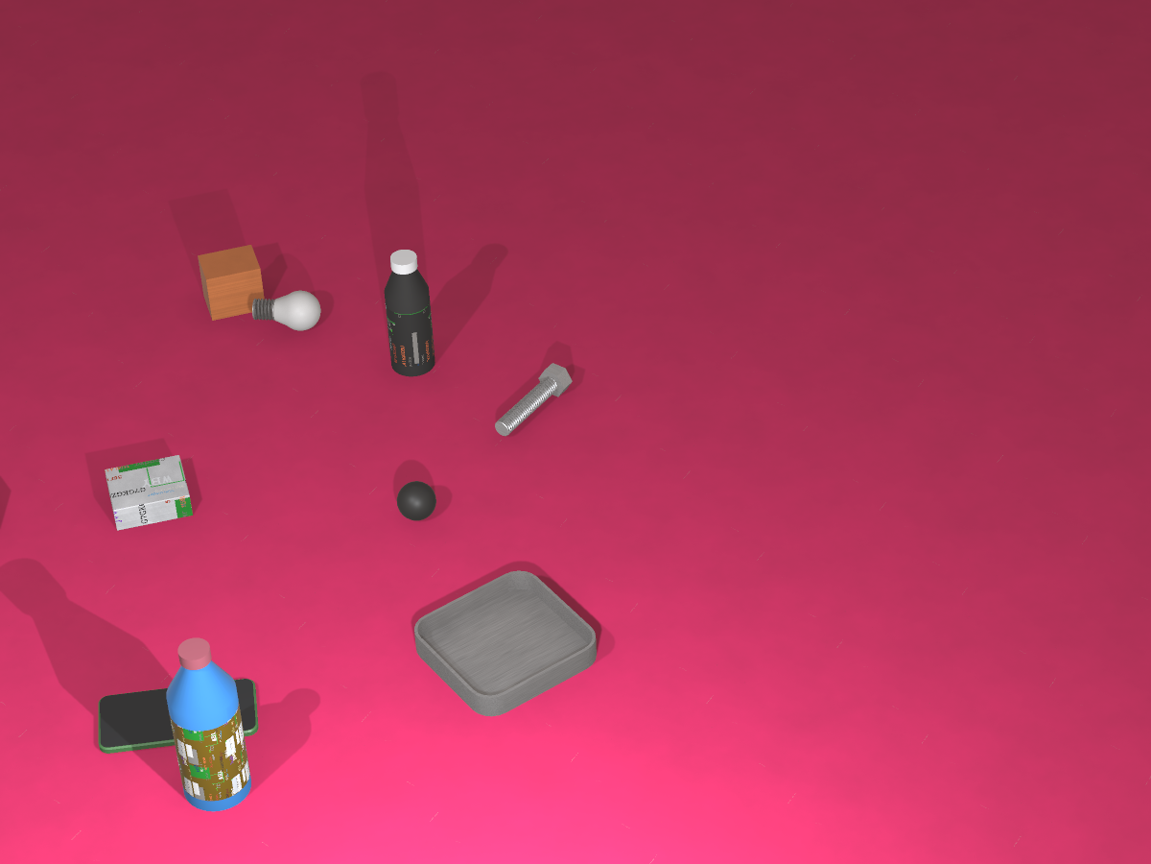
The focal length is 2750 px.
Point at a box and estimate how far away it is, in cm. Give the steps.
Location: (149, 492)
Edge pixels: (110, 500), (186, 484)
Apparent span = √((186 - 110)² + (500 - 484)²) = 78 px
Real span ≈ 8.3 cm
Distance from the camera = focal length × real span / apparent span = 2750 × 8.3 / 78 = 292.6 cm
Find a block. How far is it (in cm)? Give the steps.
Location: (230, 281)
Edge pixels: (225, 249), (238, 314)
Apparent span = √((238 - 225)² + (314 - 249)²) = 66 px
Real span ≈ 7.8 cm
Distance from the camera = focal length × real span / apparent span = 2750 × 7.8 / 66 = 325.0 cm
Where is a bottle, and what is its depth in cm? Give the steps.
Location: (207, 731)
Edge pixels: (172, 730), (240, 718)
Apparent span = √((240 - 172)² + (730 - 718)²) = 69 px
Real span ≈ 6.5 cm
Distance from the camera = focal length × real span / apparent span = 2750 × 6.5 / 69 = 259.1 cm
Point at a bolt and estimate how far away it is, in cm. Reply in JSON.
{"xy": [535, 397], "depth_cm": 310.7}
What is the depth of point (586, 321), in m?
3.249
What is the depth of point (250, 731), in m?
2.745
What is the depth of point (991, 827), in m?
2.623
